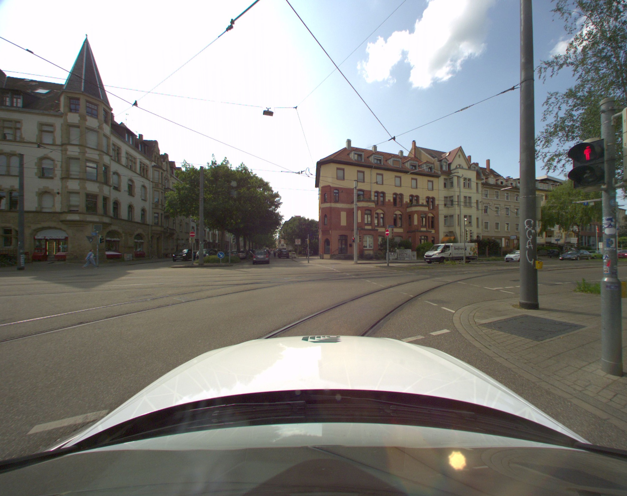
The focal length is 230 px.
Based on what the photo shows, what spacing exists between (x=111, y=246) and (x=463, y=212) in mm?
56115

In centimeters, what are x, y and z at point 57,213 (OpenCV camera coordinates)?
(-2748, -343, 2477)

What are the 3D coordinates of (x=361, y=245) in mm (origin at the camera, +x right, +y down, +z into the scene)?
(6300, -120, 34071)

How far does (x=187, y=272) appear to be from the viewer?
15.7 m

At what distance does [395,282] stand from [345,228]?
82.4ft

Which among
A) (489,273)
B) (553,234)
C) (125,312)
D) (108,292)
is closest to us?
(125,312)

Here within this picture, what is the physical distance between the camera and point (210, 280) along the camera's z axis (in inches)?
455

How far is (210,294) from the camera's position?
7889 millimetres

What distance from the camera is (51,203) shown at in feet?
81.7

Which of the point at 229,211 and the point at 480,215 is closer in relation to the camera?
the point at 229,211

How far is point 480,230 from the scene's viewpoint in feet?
149

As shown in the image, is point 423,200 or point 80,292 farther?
point 423,200

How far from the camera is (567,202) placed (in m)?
38.4

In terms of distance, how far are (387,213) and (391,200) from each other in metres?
2.40

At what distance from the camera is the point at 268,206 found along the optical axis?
39483mm

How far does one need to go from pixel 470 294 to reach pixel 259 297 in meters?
6.90

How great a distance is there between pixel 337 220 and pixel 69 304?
3054 cm

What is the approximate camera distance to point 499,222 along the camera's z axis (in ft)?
157

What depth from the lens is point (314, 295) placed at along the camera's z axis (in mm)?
7632

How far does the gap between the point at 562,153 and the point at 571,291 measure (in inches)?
311

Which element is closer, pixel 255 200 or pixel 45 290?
pixel 45 290

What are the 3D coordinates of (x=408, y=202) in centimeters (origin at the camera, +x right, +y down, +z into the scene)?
(1535, -744, 3976)

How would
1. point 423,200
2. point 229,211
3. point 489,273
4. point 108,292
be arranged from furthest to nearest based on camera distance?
1. point 423,200
2. point 229,211
3. point 489,273
4. point 108,292
